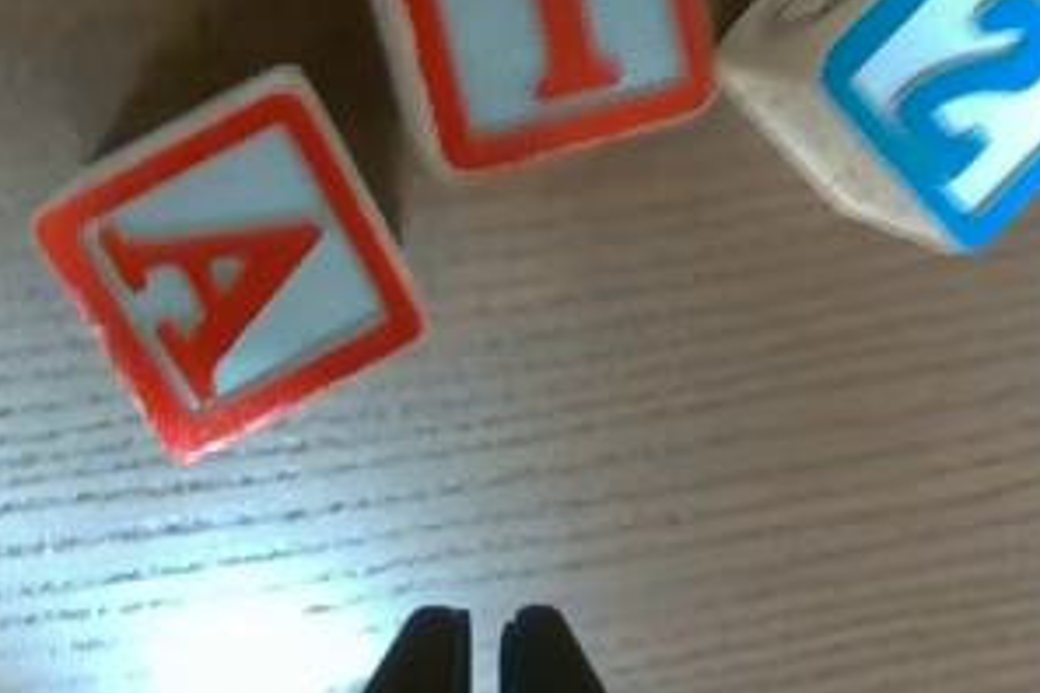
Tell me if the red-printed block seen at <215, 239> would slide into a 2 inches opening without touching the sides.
yes
